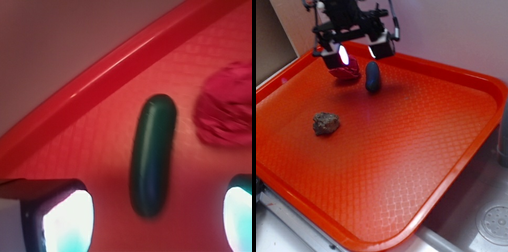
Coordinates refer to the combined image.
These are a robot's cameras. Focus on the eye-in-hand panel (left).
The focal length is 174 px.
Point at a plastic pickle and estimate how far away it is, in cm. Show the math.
Location: (152, 157)
Opposite edges: (144, 216), (159, 94)
Apparent size = sqrt((159 - 144)**2 + (216 - 94)**2) = 123 px
Real size ~ 8.2 cm
Depth = focal length * real size / apparent size = 174 * 8.2 / 123 = 11.6 cm
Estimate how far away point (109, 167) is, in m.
0.124
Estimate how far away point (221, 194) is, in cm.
11.8
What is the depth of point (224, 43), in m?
0.126
